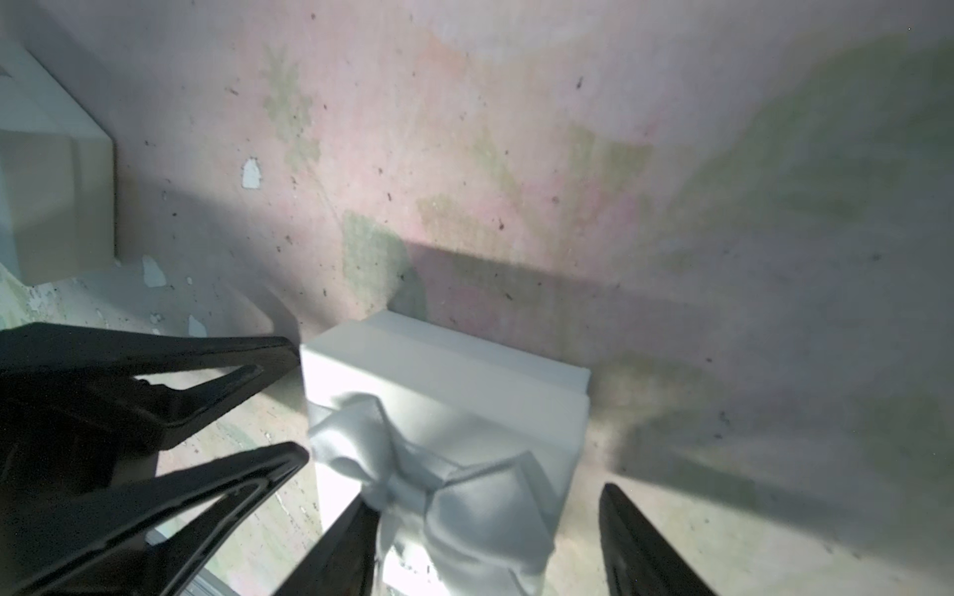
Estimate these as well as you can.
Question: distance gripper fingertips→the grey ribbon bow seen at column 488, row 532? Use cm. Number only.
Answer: 2.0

